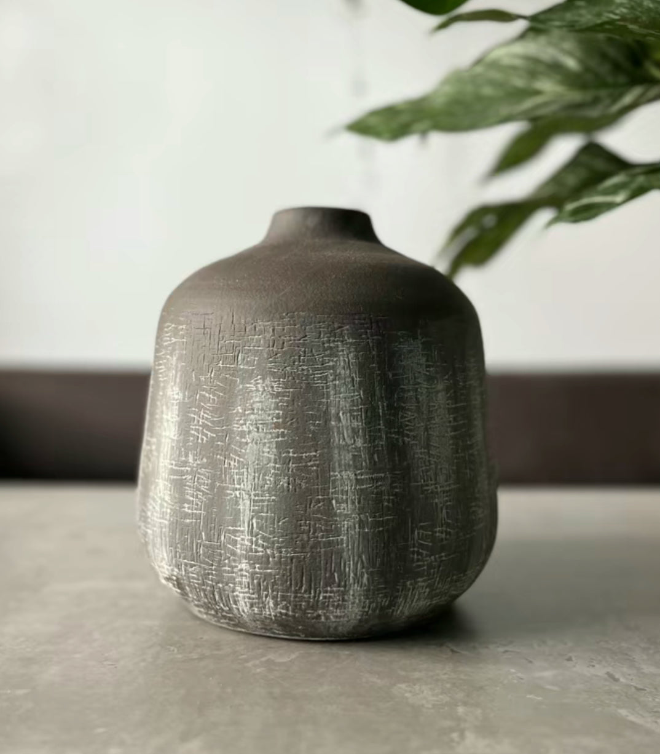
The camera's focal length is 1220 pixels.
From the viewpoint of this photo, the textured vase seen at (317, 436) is 58.5 centimetres away.
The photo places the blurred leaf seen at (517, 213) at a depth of 69.0 centimetres.
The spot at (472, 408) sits 62.2 centimetres from the camera.
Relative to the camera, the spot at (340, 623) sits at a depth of 59.9 centimetres.
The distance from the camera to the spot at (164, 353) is 62.6 centimetres.
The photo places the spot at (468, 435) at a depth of 61.7 centimetres.
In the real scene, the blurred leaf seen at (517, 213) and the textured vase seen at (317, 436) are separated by 19.5 centimetres, point to point.
